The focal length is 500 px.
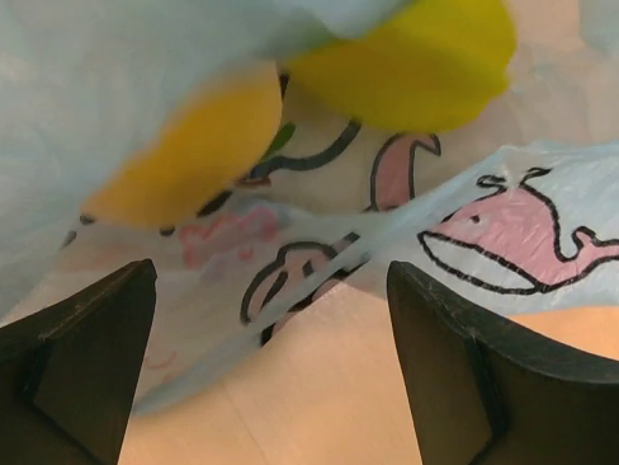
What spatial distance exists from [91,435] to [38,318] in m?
0.027

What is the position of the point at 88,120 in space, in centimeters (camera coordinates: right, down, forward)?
(-7.9, -4.0, 17.2)

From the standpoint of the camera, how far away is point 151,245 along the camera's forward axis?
0.602ft

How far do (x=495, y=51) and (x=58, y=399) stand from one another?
16.0cm

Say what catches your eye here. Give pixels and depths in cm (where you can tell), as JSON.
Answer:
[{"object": "yellow fruit", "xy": [414, 52], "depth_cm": 15.7}, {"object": "plastic bag", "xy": [20, 97], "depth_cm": 16.7}, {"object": "orange fruit", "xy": [193, 146]}]

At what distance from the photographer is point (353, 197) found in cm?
20.5

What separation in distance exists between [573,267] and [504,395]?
108 millimetres

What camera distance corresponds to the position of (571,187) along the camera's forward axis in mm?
167

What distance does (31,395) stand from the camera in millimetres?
79

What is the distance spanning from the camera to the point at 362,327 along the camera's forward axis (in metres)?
0.211

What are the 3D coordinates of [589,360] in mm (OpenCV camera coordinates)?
(43, 20, 78)

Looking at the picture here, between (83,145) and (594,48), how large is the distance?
0.231m

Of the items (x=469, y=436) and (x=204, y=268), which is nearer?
(x=469, y=436)

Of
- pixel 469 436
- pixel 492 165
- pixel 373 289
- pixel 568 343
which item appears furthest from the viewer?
pixel 568 343

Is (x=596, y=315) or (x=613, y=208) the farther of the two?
(x=596, y=315)

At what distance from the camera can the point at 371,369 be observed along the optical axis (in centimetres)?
21.3

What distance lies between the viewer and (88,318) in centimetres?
10.1

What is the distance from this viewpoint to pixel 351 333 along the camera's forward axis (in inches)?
8.27
